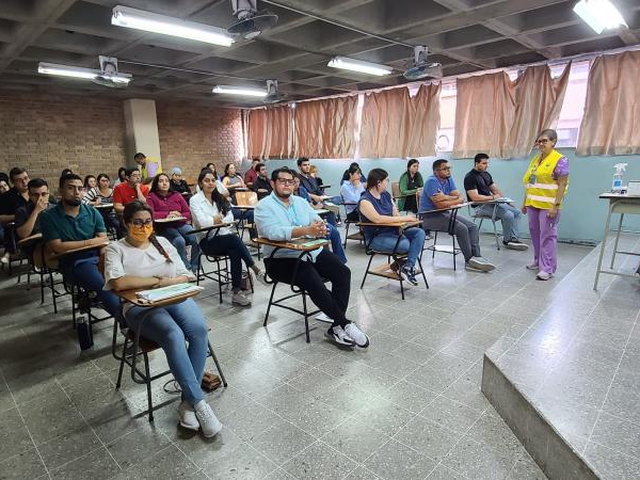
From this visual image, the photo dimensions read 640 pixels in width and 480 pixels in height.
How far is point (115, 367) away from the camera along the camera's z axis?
2.82 meters

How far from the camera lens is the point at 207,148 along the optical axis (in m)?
10.5

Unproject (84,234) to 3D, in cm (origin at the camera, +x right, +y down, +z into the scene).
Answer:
(-187, -5, 325)

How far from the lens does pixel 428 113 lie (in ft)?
24.3

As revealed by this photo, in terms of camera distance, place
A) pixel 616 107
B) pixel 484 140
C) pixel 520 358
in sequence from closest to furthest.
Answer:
pixel 520 358 → pixel 616 107 → pixel 484 140

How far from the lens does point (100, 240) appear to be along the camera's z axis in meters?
3.19

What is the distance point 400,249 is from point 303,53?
3.12 m

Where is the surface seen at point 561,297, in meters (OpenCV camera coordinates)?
(2.05, 0.48, 3.55)

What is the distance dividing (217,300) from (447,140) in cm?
523

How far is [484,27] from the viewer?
479cm

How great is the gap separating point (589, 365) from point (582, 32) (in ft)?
14.0

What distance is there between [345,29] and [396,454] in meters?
4.50

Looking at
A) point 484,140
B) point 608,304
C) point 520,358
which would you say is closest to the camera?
point 520,358

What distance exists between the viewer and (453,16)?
414cm

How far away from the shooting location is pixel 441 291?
420 cm

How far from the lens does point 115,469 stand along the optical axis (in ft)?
6.23

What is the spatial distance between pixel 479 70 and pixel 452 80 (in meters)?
0.51

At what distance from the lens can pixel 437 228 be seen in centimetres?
502

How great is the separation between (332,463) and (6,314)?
3.58 m

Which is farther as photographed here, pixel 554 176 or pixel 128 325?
pixel 554 176

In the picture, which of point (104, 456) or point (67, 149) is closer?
point (104, 456)

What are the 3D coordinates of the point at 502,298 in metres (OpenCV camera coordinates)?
(1.73, 0.55, 3.95)

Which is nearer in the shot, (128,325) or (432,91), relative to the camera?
(128,325)
